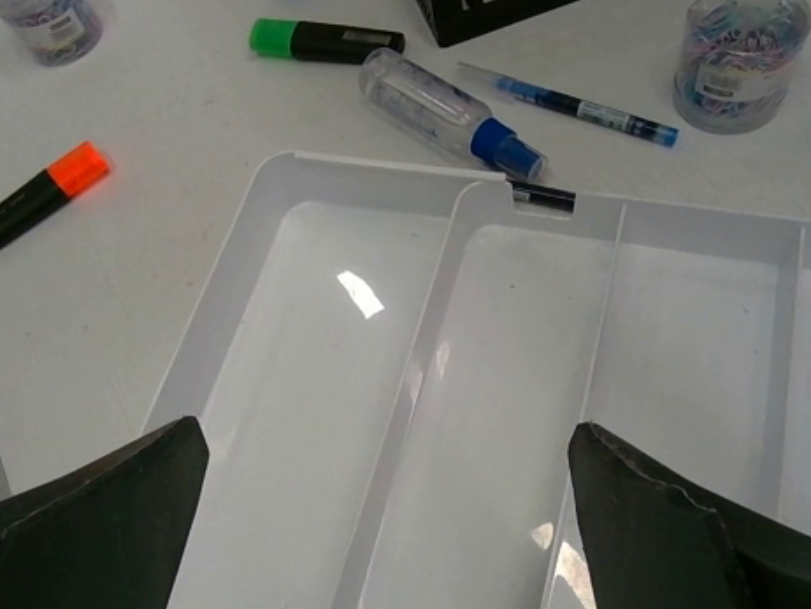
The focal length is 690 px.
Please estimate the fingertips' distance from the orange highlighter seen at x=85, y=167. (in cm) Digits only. 38.2
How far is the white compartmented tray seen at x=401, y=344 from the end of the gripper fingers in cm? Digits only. 20.9
